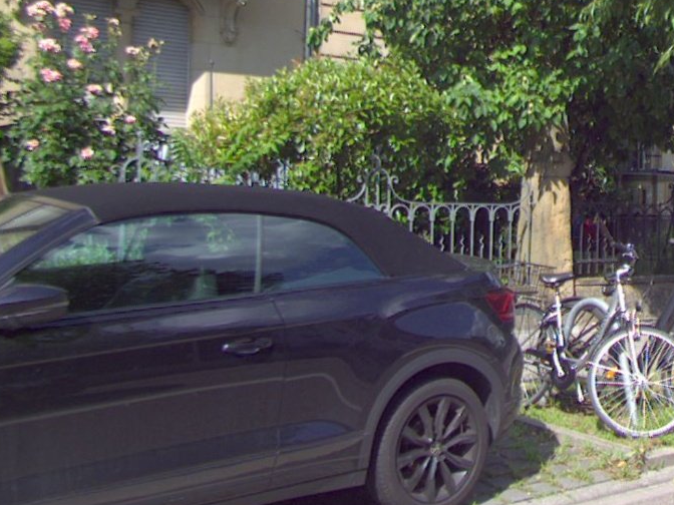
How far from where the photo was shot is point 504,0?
33.9 feet

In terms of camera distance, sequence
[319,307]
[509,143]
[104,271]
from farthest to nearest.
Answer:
[509,143]
[104,271]
[319,307]

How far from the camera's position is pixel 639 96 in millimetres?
10508

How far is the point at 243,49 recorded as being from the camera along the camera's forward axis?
15.2m

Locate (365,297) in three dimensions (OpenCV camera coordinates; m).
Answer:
(0.14, 0.19, 4.49)

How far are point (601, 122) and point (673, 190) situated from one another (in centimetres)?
597

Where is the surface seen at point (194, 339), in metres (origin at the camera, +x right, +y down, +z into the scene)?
(-0.54, 0.33, 4.16)

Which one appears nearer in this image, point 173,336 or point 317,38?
point 173,336

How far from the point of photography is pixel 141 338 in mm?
4013

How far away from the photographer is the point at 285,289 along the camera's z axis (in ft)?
14.9

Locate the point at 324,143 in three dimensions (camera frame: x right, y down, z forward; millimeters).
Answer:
(-89, -984, 9473)

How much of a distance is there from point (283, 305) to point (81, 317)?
801 mm

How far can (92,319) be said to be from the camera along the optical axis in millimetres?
3974

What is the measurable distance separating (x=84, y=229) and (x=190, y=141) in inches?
196

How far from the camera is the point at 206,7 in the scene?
14.9 m

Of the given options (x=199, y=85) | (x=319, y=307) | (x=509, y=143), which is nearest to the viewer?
(x=319, y=307)

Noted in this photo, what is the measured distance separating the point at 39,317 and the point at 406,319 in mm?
1624

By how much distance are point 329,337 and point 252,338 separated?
1.27 ft

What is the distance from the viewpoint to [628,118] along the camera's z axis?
11.1 meters

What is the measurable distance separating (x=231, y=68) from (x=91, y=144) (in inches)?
212

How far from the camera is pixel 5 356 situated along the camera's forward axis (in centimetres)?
379

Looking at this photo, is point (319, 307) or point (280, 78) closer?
point (319, 307)
